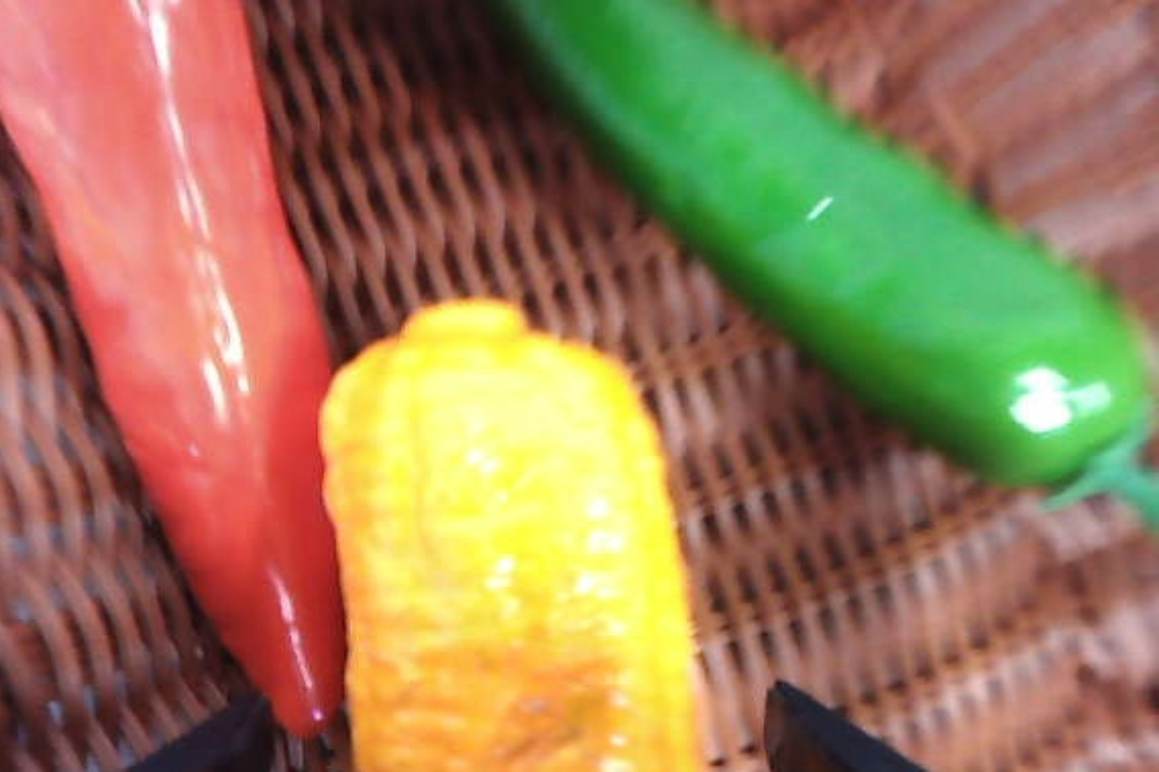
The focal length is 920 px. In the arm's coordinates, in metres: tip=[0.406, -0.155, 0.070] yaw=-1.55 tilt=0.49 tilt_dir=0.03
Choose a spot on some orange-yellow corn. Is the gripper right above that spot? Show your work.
Orange-yellow corn: at (510, 675)
Spot straight below the gripper: (530, 712)
Gap right in the picture ≈ -0.003 m
Gap up in the picture ≈ 0.006 m
Picture right, in the arm's axes = (cos(yaw), sin(yaw)) = (cos(-1.55), sin(-1.55)) = (0.021, -1.000)
Picture up, in the arm's axes = (-sin(yaw), cos(yaw)) = (1.000, 0.021)
Move = gap right · picture right + gap up · picture up = -0.003 · (0.021, -1.000) + 0.006 · (1.000, 0.021) = (0.006, 0.003) m
Target = tip + move = (0.406, -0.155) + (0.006, 0.003) = (0.412, -0.152) m
Distance to move = √(0.006² + 0.003²) = 0.007 m
Lined up (within 0.02 m)? 0.007 < 0.02, so yes
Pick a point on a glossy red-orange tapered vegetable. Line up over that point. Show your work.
Glossy red-orange tapered vegetable: at (184, 328)
Spot straight below the gripper: (530, 712)
Gap right in the picture ≈ -0.049 m
Gap up in the picture ≈ 0.054 m
Picture right, in the arm's axes = (cos(yaw), sin(yaw)) = (cos(-1.55), sin(-1.55)) = (0.021, -1.000)
Picture up, in the arm's axes = (-sin(yaw), cos(yaw)) = (1.000, 0.021)
Move = gap right · picture right + gap up · picture up = -0.049 · (0.021, -1.000) + 0.054 · (1.000, 0.021) = (0.053, 0.050) m
Target = tip + move = (0.406, -0.155) + (0.053, 0.050) = (0.459, -0.105) m
Distance to move = √(0.053² + 0.050²) = 0.073 m
Lined up before the move (within 0.02 m)? 0.073 ≥ 0.02, so no
